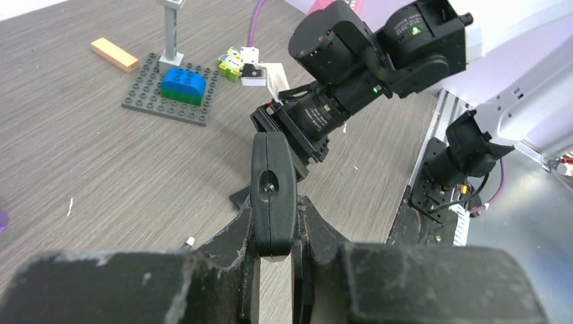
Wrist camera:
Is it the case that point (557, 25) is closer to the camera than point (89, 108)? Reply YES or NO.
NO
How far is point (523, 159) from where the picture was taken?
0.692 meters
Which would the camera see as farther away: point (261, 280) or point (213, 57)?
point (213, 57)
